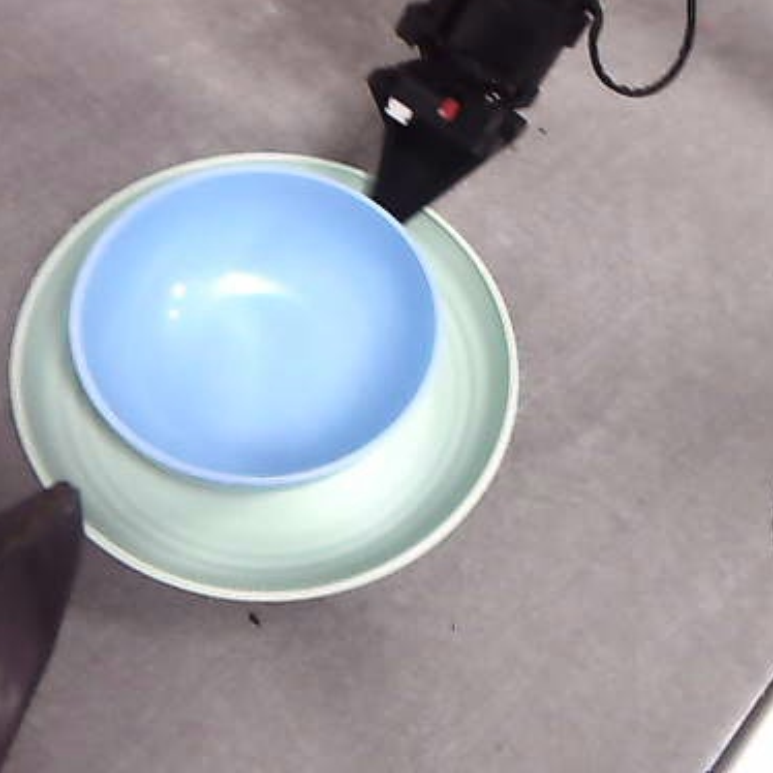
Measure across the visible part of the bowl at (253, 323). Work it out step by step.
Actual size ~ 13.1 cm
Edge pixels: (134, 205), (371, 441)
Size in the image = sqrt((371 - 134)**2 + (441 - 205)**2) = 334 px
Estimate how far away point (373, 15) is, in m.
0.551
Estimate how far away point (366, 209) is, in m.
0.396
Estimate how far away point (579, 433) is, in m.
0.417
